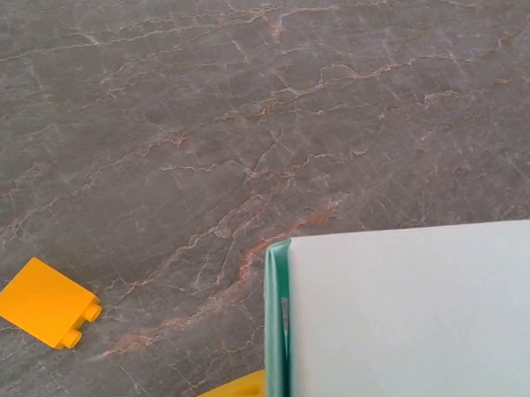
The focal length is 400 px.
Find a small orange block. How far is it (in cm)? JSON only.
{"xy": [42, 300], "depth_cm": 20.1}
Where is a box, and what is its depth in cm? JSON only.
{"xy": [440, 355], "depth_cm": 4.8}
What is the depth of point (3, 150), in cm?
23.4
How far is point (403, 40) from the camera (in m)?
0.35
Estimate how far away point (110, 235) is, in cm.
23.5
